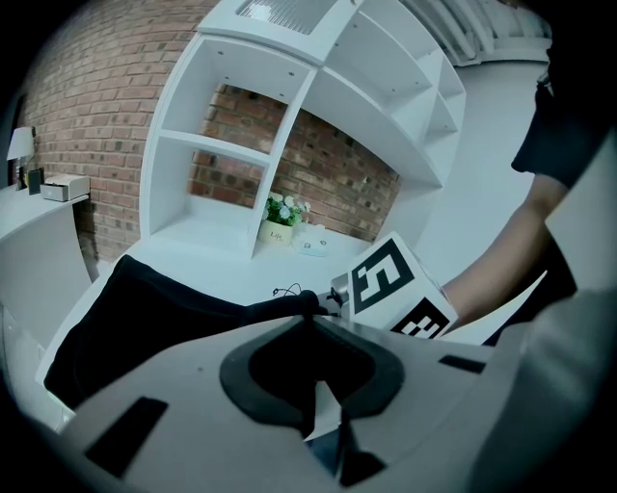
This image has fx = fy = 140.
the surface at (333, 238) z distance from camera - 71 centimeters
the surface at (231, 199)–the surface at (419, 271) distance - 65 centimeters
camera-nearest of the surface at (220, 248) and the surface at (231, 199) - the surface at (220, 248)
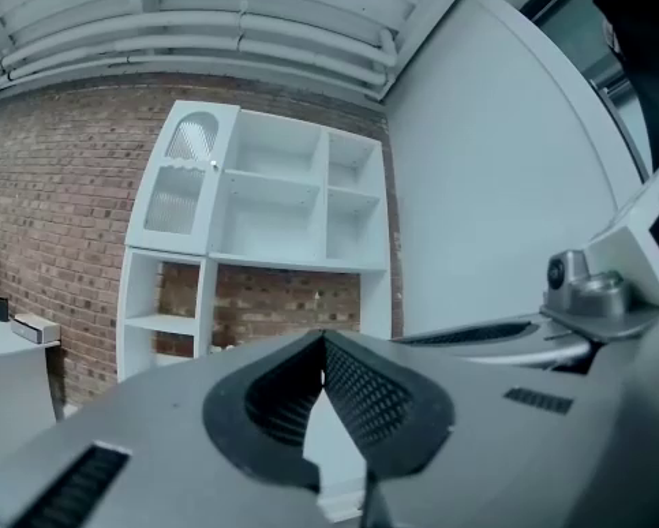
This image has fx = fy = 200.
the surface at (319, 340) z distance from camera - 11 centimeters
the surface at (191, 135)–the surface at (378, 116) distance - 141 centimeters
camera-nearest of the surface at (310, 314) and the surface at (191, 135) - the surface at (191, 135)
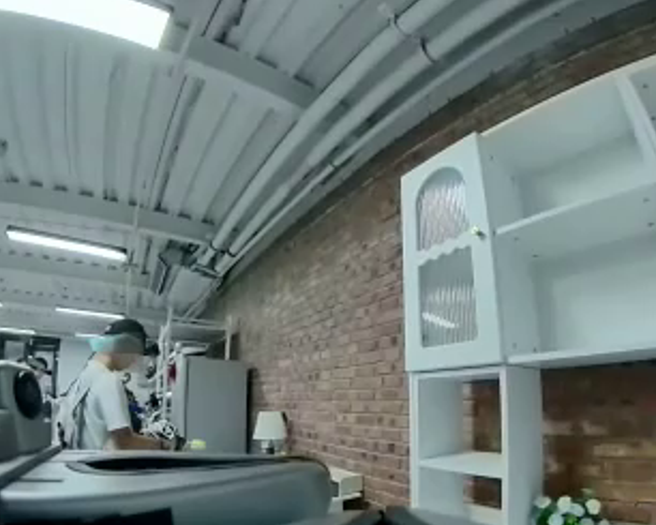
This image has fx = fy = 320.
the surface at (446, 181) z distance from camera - 93 centimeters
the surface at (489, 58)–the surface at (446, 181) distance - 86 centimeters
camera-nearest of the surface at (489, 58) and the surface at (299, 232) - the surface at (489, 58)
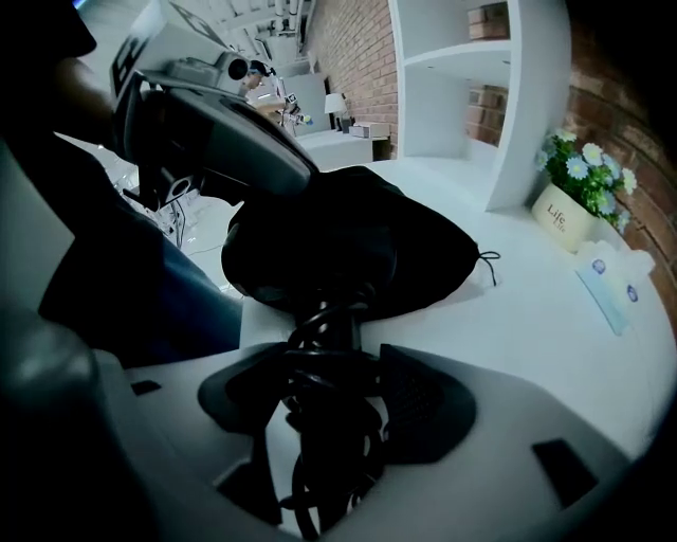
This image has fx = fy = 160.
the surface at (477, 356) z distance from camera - 10 centimeters
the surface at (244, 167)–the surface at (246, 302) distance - 14 centimeters
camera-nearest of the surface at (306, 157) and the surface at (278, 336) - the surface at (306, 157)
